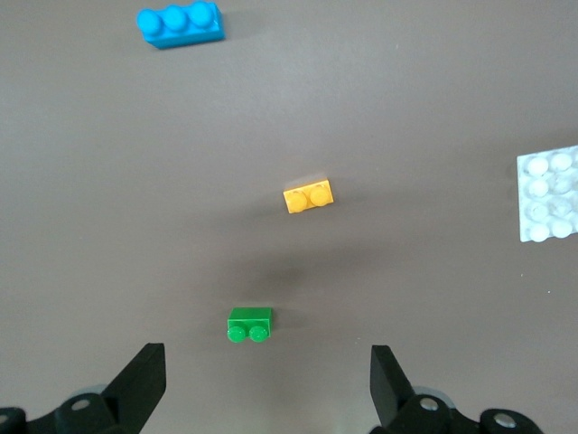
(1) Is the strip of image to the left of the blue three-stud brick seen at 175,26 narrower than the strip to its right?
Solution: yes
(2) Once the image is turned upside down by a half-turn rotation, is the blue three-stud brick seen at 175,26 on the left or right of the yellow block seen at 313,194?
Solution: right
(3) Taking the top-left corner as the origin, which would have the maximum y pixel coordinate, the green two-stud brick seen at 247,321 or the blue three-stud brick seen at 175,26?
Solution: the green two-stud brick
